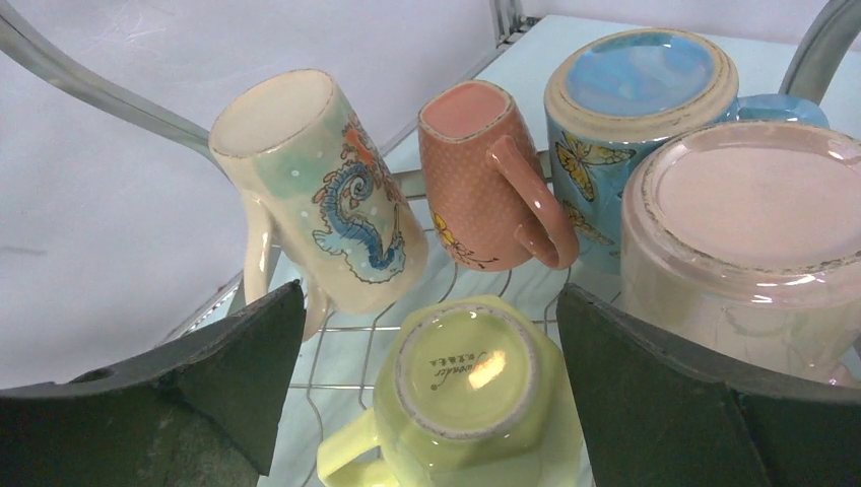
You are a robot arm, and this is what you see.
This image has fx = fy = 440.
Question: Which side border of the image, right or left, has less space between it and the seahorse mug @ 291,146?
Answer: Left.

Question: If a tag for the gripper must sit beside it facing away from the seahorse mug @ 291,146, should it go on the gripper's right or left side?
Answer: Right.

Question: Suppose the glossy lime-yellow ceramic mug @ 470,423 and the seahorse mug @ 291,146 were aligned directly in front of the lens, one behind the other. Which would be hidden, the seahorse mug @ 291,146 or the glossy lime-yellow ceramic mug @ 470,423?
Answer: The seahorse mug.

